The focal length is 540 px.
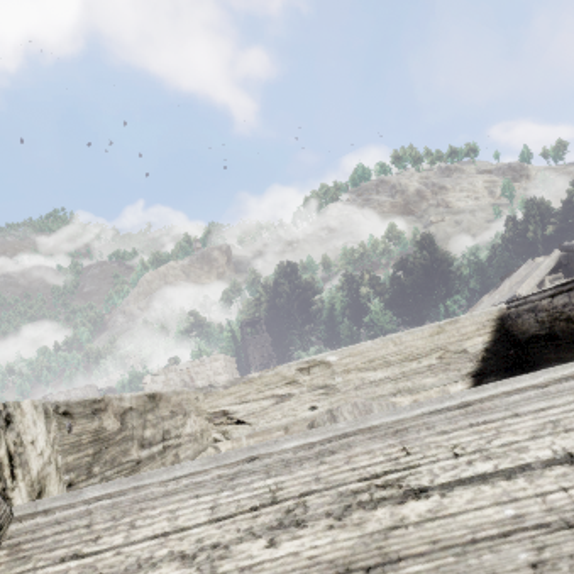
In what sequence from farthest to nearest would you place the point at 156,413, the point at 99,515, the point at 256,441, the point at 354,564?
the point at 256,441
the point at 156,413
the point at 99,515
the point at 354,564

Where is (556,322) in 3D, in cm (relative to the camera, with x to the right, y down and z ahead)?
(142, 20, 276)

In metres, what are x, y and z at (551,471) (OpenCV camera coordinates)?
(0.43, 0.30, 0.84)

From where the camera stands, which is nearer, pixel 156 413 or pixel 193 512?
pixel 193 512

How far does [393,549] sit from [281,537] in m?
0.18

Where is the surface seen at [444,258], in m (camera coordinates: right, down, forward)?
(17.91, -2.95, 60.73)

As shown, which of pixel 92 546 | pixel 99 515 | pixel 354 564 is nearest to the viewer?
pixel 354 564

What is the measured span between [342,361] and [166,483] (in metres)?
2.56

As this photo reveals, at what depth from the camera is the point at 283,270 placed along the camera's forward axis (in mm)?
78268

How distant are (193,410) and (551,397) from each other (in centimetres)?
251

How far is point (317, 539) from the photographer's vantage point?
83 centimetres

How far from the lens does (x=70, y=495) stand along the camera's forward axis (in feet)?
3.60

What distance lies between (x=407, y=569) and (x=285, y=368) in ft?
9.29

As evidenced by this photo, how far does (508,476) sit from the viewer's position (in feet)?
2.79

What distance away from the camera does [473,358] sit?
137 inches

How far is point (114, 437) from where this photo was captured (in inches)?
74.8

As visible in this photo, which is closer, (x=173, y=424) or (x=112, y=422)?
(x=112, y=422)

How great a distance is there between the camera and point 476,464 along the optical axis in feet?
2.93

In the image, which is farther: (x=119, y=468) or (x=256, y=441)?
(x=256, y=441)

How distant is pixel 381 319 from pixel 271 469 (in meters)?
76.3

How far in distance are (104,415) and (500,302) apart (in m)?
22.2

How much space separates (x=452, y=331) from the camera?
352 centimetres

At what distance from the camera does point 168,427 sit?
8.63 ft
